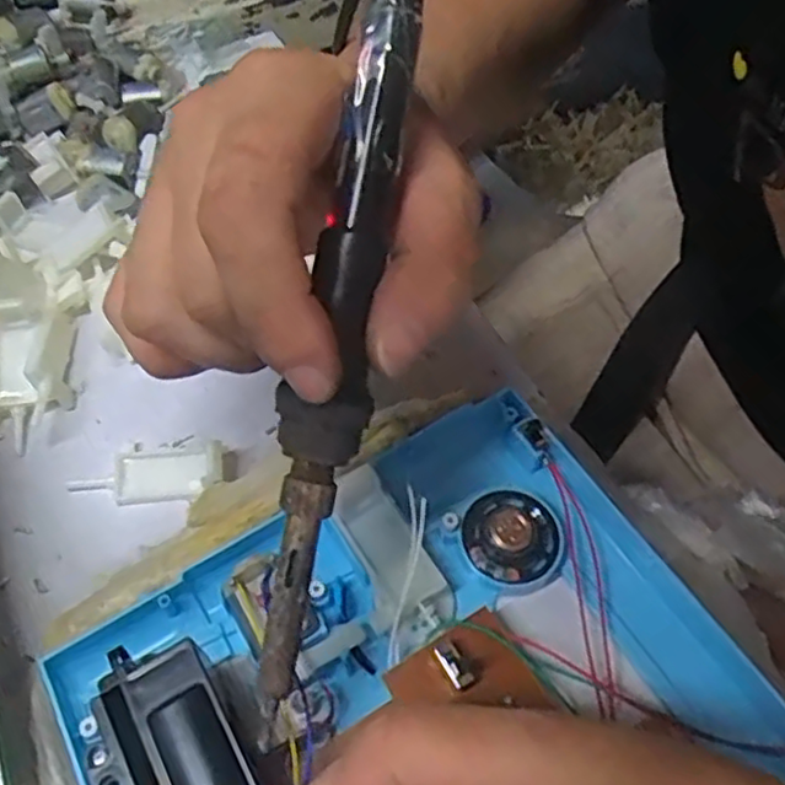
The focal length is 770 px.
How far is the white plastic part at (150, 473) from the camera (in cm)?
28.4
